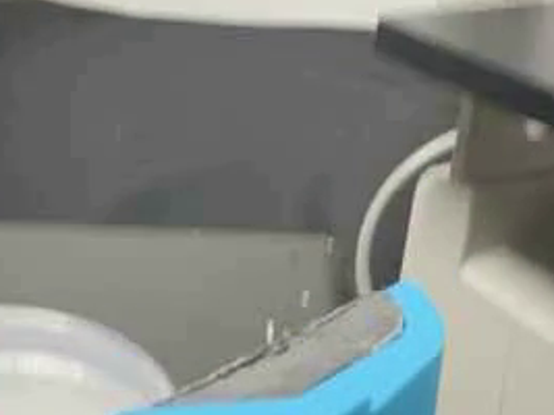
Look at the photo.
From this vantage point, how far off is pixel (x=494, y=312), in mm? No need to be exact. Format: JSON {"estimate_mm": 311}
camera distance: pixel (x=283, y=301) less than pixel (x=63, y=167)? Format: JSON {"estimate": true}
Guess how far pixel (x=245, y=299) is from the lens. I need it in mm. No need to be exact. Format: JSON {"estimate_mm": 236}
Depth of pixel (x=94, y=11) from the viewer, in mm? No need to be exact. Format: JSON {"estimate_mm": 1005}
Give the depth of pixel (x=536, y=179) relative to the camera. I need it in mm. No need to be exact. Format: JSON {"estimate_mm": 333}
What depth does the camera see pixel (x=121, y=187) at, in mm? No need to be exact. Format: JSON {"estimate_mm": 591}
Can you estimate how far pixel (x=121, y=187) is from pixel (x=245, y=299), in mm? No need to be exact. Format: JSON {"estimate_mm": 369}
